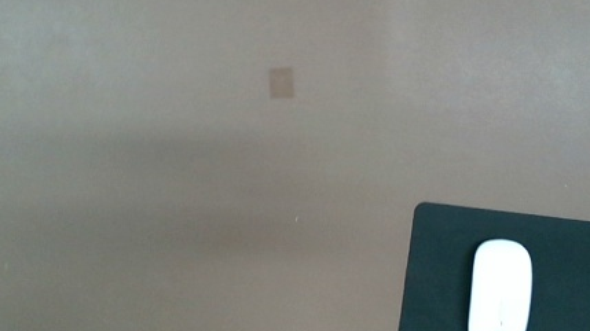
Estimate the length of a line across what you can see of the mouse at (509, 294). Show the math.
Physical size ≈ 6.1 cm
Endpoints: (471, 291), (531, 296)
Size in the image = √((531 − 471)² + (296 − 291)²) = 60 px
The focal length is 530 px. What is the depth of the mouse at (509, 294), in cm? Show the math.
Distance = focal length × physical size ÷ size in the image = 530 × 6.1 ÷ 60 = 53.9 cm
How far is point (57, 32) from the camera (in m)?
0.525
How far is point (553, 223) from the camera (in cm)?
53.4
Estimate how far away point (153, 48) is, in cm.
52.5
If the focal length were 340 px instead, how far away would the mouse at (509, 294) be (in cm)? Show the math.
Distance = focal length × physical size ÷ size in the image = 340 × 6.1 ÷ 60 = 34.6 cm
